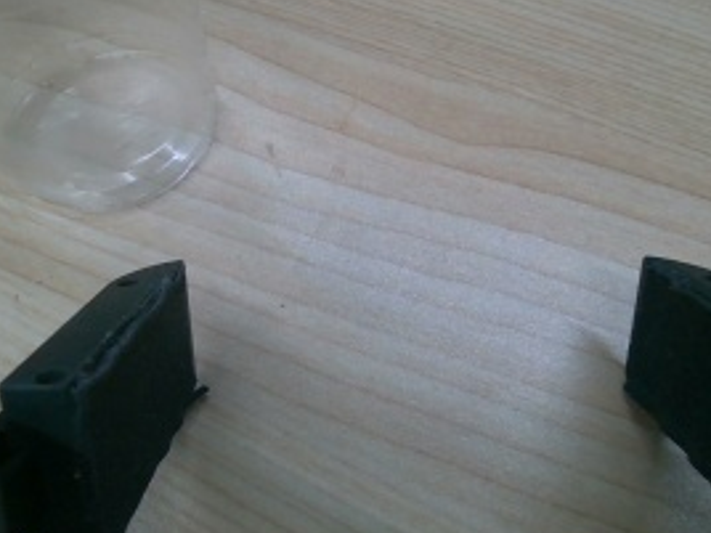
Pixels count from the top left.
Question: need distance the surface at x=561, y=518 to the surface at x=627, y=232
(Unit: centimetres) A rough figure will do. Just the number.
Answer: 6

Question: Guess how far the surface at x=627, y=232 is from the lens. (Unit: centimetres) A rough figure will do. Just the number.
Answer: 12

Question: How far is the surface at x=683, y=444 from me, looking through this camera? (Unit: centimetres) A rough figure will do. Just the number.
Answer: 8

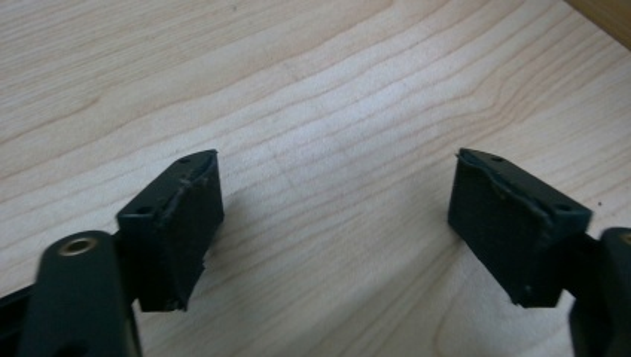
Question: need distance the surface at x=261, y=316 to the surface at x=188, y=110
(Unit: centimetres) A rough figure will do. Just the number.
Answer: 7

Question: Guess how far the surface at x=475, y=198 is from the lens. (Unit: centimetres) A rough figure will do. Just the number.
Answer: 8

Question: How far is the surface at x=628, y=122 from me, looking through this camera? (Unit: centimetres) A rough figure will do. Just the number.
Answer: 11

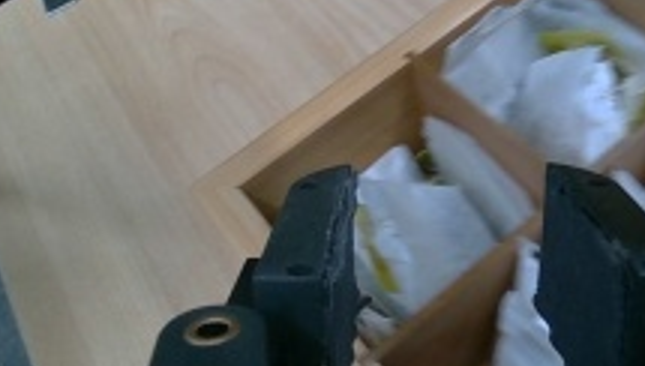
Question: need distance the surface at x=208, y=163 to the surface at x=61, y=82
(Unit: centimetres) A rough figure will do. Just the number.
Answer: 12

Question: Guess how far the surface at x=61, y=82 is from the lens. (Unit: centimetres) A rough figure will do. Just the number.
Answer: 37

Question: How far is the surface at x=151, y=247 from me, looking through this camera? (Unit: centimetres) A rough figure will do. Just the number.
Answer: 29

